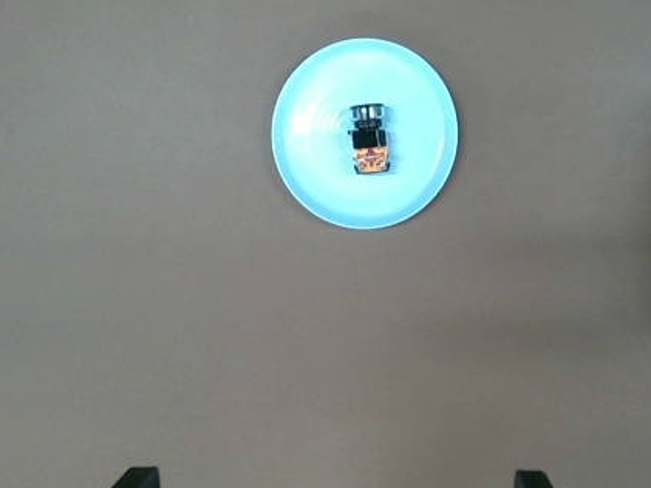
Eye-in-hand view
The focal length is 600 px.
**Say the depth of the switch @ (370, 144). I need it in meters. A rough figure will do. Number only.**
0.58

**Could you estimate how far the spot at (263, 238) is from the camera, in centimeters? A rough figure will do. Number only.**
65

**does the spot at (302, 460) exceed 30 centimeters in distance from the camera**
Yes

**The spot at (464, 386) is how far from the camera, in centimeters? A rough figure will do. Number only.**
64

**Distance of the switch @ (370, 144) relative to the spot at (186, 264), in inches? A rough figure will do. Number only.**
9

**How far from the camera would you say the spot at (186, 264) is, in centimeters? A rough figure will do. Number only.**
66

